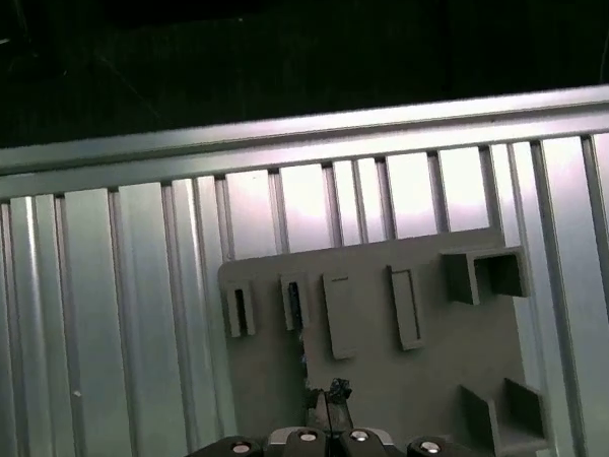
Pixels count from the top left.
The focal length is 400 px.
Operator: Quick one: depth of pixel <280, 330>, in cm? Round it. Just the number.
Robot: 28
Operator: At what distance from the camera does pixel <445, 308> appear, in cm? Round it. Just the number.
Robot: 29
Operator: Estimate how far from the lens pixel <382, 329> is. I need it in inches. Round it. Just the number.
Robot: 11
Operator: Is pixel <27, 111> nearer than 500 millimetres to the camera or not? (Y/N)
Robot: N
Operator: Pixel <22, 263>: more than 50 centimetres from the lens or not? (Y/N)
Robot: N
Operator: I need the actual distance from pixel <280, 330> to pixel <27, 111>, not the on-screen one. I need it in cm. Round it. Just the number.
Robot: 120
